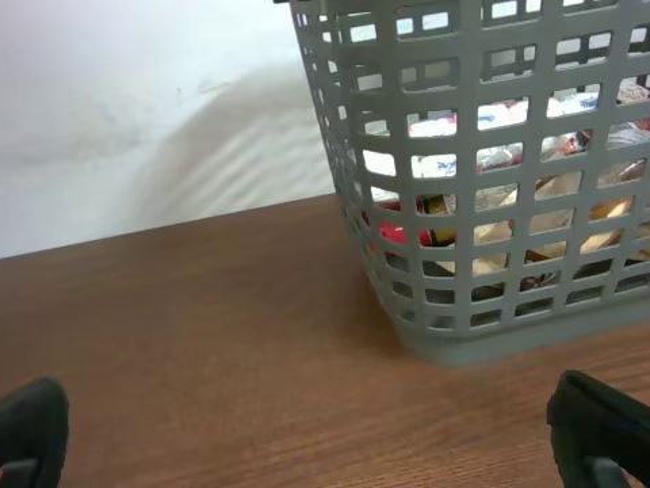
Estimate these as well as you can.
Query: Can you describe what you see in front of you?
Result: A grey plastic basket with a grid of openings stands on a brown wood-grain surface, with a pale wall behind it. Through the openings I can see a mix of colourful items, some of them red, yellow and tan. Two dark gripper fingertips show at the lower left and right edges, and the surface between them is empty.
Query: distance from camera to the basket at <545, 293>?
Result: 28.2 centimeters or so.
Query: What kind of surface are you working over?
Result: It is a brown surface with a wood-grain look.
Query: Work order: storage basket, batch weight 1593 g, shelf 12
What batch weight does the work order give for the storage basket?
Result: The work order gives a batch weight of 1593 g.
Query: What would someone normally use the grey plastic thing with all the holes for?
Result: It is normally used for storing or carrying loose items.
